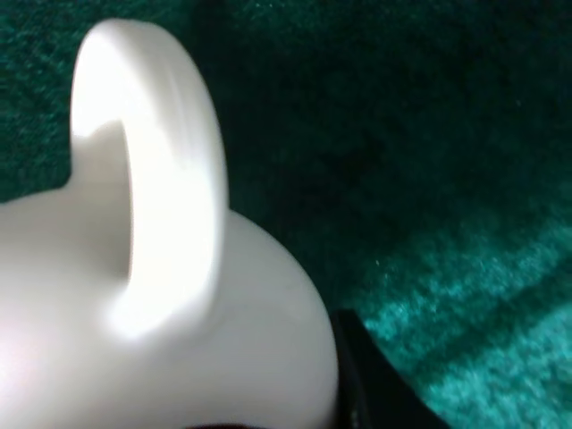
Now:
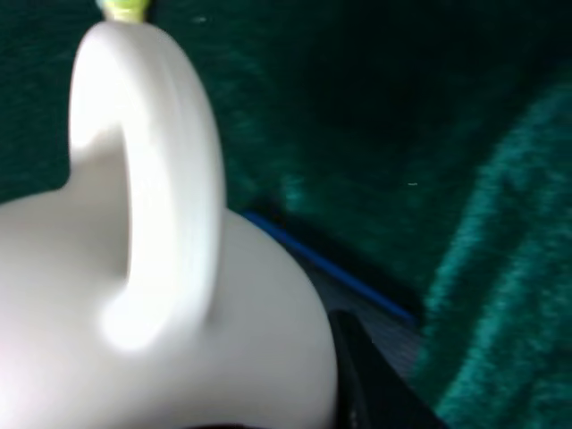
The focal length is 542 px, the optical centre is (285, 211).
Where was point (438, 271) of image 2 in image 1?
out of view
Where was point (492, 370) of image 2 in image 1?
out of view
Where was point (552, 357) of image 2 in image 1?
out of view
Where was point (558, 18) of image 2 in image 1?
out of view
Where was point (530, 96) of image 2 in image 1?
out of view
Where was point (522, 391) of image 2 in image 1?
out of view
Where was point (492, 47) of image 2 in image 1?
out of view
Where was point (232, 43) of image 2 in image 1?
out of view
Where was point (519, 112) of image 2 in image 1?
out of view
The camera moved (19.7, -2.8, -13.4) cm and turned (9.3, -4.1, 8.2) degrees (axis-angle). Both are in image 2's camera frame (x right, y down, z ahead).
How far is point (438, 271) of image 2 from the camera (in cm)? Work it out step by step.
In image 1: out of view, so can't triangulate
Depth ≈ 28.6 cm
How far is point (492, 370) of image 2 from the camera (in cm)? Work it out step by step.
In image 1: out of view, so can't triangulate
Depth ≈ 30.5 cm
